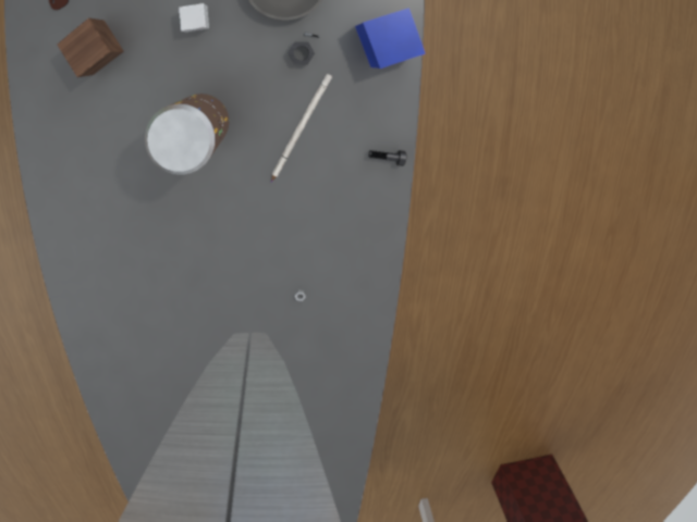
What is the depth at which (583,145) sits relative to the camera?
1.454 meters

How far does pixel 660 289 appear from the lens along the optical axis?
6.095ft

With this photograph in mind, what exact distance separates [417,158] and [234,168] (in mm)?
997

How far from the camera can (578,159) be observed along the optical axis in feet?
4.846

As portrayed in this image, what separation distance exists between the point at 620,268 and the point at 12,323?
2689 millimetres

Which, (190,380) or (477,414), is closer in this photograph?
(190,380)

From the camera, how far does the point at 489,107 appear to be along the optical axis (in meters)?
1.349

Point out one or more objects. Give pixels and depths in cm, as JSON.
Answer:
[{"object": "block", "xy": [390, 39], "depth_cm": 40.8}, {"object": "nut", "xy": [301, 45], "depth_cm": 43.2}, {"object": "cube", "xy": [194, 17], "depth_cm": 38.8}, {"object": "can", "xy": [186, 133], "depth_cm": 35.5}, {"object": "bolt", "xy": [389, 157], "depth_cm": 50.3}, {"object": "pencil", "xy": [301, 125], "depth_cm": 47.9}]

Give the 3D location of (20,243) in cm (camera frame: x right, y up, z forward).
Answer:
(-122.0, 6.8, 130.2)

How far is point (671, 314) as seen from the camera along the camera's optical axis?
77.22 inches

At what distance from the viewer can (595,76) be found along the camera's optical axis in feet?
4.392

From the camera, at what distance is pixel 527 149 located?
1.434 m

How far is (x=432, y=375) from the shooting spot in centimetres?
183.9

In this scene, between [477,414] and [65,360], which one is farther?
[477,414]

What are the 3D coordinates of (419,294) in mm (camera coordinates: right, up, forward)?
(270, -125, 1635)

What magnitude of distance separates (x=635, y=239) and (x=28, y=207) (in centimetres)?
211.5

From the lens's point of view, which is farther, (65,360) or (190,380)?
(65,360)

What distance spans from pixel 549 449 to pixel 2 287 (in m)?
2.967
